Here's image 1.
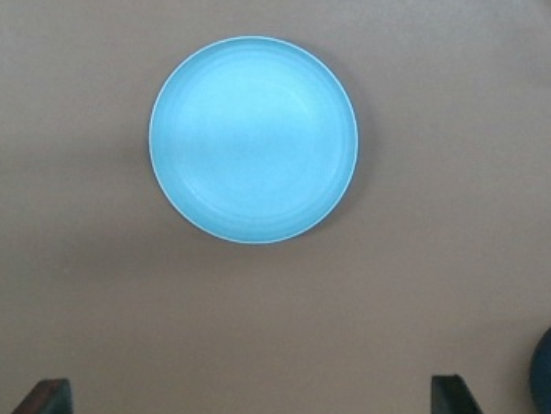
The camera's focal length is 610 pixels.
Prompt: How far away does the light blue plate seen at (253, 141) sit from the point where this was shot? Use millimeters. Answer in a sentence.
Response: The camera is 595 mm from the light blue plate seen at (253, 141).

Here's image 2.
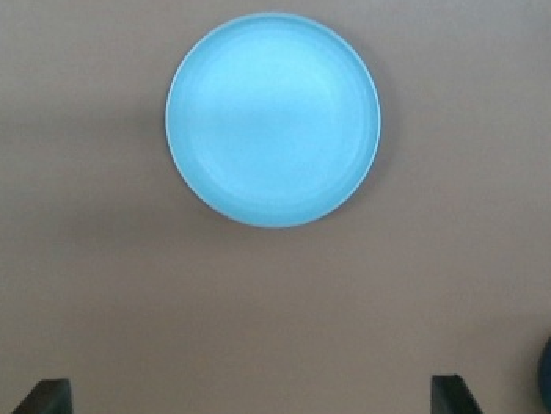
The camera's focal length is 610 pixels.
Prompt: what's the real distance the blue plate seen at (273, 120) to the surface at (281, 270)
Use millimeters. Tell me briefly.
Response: Roughly 155 mm in a straight line.

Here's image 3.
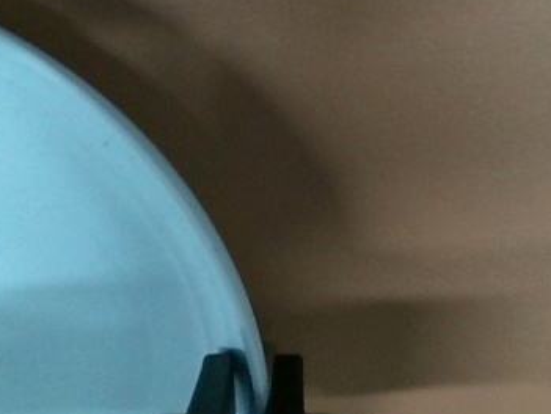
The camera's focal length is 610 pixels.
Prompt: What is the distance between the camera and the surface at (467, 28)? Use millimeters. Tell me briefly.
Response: 120 mm, roughly.

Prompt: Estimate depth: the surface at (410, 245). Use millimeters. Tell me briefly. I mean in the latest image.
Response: 146 mm.

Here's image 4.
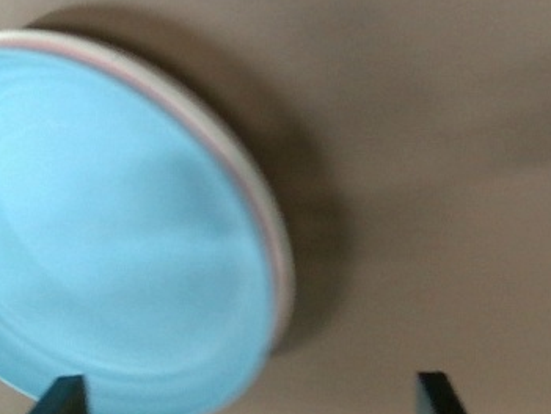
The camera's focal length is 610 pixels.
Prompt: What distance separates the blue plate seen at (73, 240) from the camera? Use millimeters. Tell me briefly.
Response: Estimated at 295 mm.

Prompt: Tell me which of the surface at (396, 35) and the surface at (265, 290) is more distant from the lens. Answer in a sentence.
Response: The surface at (265, 290) is the farther one.

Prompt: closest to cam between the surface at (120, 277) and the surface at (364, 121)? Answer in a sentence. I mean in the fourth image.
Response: I'd say the surface at (364, 121).

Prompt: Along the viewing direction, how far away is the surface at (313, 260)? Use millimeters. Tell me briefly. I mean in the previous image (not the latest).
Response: Estimated at 152 mm.

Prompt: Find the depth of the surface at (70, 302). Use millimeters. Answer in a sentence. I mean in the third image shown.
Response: The surface at (70, 302) sits about 164 mm away.

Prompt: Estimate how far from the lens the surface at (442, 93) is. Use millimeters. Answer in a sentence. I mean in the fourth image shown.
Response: The surface at (442, 93) sits about 209 mm away.

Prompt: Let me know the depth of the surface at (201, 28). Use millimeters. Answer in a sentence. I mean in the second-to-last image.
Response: I'd estimate 128 mm.

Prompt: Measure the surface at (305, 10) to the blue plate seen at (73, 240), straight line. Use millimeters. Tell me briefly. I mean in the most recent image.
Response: Roughly 161 mm in a straight line.

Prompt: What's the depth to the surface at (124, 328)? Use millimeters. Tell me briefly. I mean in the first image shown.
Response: Estimated at 662 mm.

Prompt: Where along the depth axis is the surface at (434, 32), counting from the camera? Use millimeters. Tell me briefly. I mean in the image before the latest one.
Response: 122 mm or so.

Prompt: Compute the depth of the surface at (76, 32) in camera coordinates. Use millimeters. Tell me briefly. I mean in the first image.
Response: About 587 mm.

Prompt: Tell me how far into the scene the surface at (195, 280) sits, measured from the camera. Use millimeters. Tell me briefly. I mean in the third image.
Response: Estimated at 153 mm.

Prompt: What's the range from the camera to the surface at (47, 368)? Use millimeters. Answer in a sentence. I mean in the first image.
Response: That's 682 mm.

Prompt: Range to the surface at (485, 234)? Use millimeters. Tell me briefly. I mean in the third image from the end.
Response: Roughly 594 mm from the viewpoint.

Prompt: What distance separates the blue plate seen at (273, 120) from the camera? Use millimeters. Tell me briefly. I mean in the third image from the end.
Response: Roughly 578 mm.

